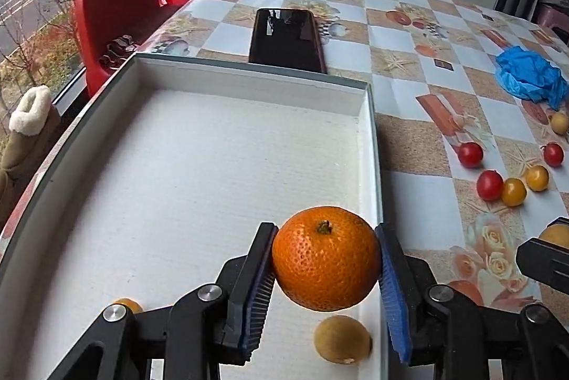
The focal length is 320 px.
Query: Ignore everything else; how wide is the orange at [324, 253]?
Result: ~1.3 inches
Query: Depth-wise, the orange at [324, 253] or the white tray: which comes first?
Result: The orange
